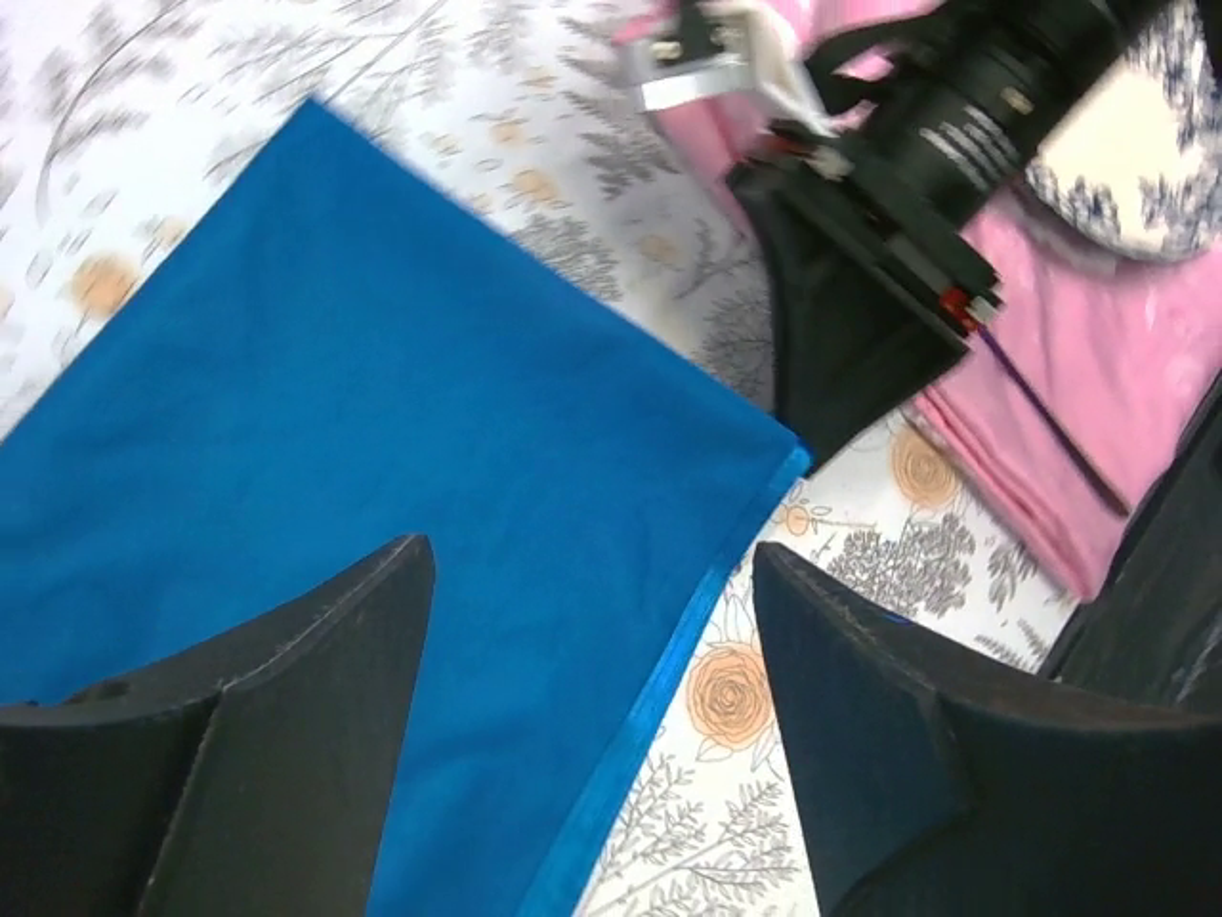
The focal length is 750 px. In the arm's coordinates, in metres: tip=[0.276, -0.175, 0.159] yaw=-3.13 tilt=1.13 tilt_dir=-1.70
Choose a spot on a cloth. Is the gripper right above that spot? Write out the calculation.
Cloth: pixel (346, 371)
Spot straight below the gripper: (482, 595)
Error right in the image ≈ -0.055 m
Error up in the image ≈ 0.080 m
Image right, in the arm's axes = (cos(yaw), sin(yaw)) = (cos(-3.13), sin(-3.13)) = (-1.000, -0.012)
Image up, in the arm's axes = (-sin(yaw), cos(yaw)) = (0.012, -1.000)
Move = error right × image right + error up × image up = -0.055 × (-1.000, -0.012) + 0.080 × (0.012, -1.000) = (0.056, -0.079) m
Target = tip + move = (0.276, -0.175) + (0.056, -0.079) = (0.332, -0.254) m
Length of the move = √(0.056² + (-0.079)²) = 0.097 m
Lined up (within 0.02 m)? 0.097 ≥ 0.02, so no
